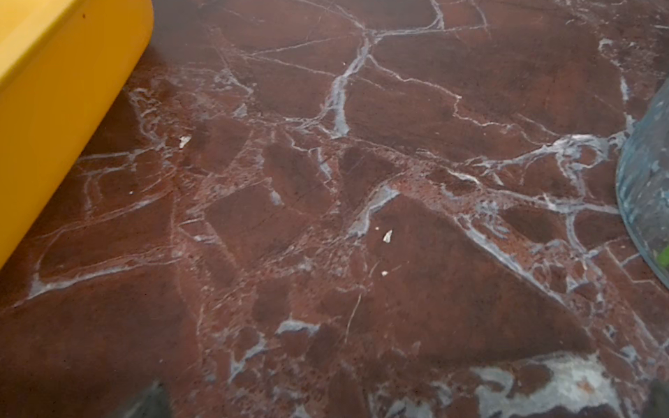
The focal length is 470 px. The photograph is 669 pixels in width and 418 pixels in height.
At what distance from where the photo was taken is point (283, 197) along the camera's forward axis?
0.696 ft

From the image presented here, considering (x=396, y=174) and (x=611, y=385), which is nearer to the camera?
(x=611, y=385)

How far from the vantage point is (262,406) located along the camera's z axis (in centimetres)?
16.9

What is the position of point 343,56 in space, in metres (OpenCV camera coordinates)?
(0.006, -0.082, 0.261)

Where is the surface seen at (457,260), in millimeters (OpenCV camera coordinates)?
(52, 19, 196)

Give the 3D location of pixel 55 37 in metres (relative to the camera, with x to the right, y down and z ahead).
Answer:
(-0.090, -0.054, 0.164)

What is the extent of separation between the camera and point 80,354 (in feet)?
0.59

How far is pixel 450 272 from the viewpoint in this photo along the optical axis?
19.3 centimetres

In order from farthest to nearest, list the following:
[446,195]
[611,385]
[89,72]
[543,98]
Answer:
1. [543,98]
2. [446,195]
3. [89,72]
4. [611,385]

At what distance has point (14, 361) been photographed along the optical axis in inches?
7.01

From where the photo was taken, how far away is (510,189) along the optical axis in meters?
0.21

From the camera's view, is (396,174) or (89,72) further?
(396,174)

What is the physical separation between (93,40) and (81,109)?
25mm

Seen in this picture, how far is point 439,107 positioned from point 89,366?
0.18 m

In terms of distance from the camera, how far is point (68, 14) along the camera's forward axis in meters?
0.16

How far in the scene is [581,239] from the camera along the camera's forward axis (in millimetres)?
200

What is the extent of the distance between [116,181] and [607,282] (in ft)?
0.69

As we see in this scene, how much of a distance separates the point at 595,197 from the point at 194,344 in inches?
7.11

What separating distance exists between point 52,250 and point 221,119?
82 millimetres

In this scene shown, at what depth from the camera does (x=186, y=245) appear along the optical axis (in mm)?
200

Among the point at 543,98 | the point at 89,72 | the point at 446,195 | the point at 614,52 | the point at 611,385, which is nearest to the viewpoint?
the point at 611,385

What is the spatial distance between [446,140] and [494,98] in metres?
0.04
